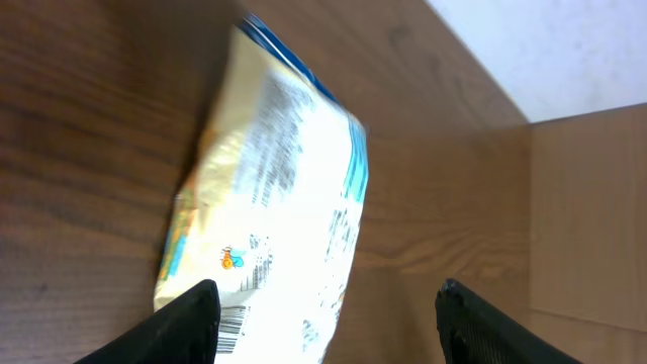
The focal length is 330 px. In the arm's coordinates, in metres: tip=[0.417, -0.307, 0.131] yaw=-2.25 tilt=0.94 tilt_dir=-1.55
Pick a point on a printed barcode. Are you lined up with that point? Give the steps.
Printed barcode: pixel (232, 322)
Going straight down, the gripper lands at: (170, 258)
Gap right in the picture ~ 0.024 m
Gap up in the picture ~ -0.033 m
Picture right, in the arm's axes = (cos(yaw), sin(yaw)) = (cos(-2.25), sin(-2.25)) = (-0.628, -0.778)
Picture up, in the arm's axes = (-sin(yaw), cos(yaw)) = (0.778, -0.628)
Move = gap right * picture right + gap up * picture up = 0.024 * (-0.628, -0.778) + (-0.033) * (0.778, -0.628) = (-0.041, 0.002) m
Goal = tip + move = (0.417, -0.307) + (-0.041, 0.002) = (0.376, -0.305) m
Distance to move = sqrt((-0.041)**2 + 0.002**2) = 0.041 m
Lined up (within 0.02 m)? 0.041 >= 0.02, so no
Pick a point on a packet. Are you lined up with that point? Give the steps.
Packet: pixel (283, 202)
Going straight down, the gripper lands at: (170, 258)
Gap right in the picture ~ 0.057 m
Gap up in the picture ~ 0.031 m
Picture right, in the arm's axes = (cos(yaw), sin(yaw)) = (cos(-2.25), sin(-2.25)) = (-0.628, -0.778)
Picture up, in the arm's axes = (-sin(yaw), cos(yaw)) = (0.778, -0.628)
Move = gap right * picture right + gap up * picture up = 0.057 * (-0.628, -0.778) + 0.031 * (0.778, -0.628) = (-0.012, -0.064) m
Goal = tip + move = (0.417, -0.307) + (-0.012, -0.064) = (0.405, -0.371) m
Distance to move = sqrt((-0.012)**2 + (-0.064)**2) = 0.065 m
Lined up (within 0.02 m)? 0.065 >= 0.02, so no
